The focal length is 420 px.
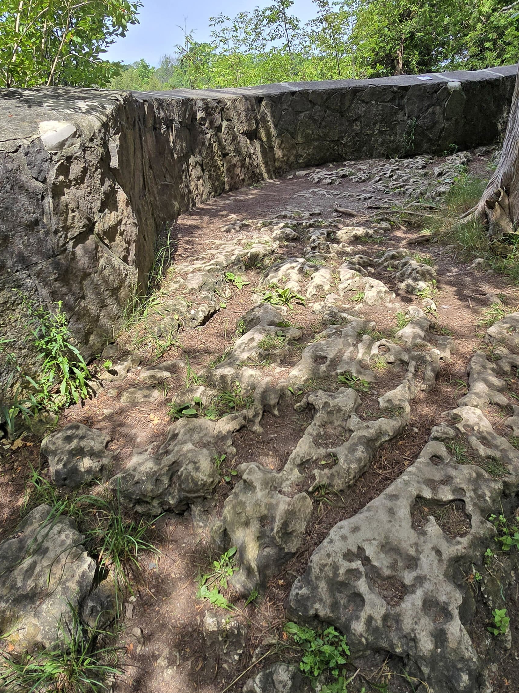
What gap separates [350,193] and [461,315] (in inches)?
159

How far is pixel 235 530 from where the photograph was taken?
84.7 inches

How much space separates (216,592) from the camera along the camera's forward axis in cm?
202

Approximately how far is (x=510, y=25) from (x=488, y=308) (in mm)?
14470

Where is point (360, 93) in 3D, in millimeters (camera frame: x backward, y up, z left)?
(-8339, 5013, -2008)

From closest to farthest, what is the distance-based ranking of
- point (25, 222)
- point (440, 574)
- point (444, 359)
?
point (440, 574)
point (25, 222)
point (444, 359)

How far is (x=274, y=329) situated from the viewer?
3.38m

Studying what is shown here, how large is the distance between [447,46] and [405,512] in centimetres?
1668

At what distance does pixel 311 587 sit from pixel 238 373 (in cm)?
144

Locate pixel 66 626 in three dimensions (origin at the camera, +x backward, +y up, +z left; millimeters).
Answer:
(-1893, -1247, 858)

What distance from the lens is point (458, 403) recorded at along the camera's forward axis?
264 centimetres

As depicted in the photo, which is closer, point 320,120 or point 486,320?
point 486,320

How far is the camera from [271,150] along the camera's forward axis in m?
8.11

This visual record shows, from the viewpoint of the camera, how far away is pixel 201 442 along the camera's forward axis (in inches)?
98.5

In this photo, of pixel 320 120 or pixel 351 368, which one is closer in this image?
pixel 351 368

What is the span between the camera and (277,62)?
49.4 ft

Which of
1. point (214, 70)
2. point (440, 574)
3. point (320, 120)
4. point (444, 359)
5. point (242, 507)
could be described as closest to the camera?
point (440, 574)

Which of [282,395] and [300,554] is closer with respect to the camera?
[300,554]

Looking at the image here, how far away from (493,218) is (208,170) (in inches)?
169

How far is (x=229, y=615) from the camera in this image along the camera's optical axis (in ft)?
6.44

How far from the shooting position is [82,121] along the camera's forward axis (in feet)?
9.82

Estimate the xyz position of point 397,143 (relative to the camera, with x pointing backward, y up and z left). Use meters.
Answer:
(-8.74, 4.21, -2.86)

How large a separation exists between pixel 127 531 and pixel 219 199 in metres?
5.88
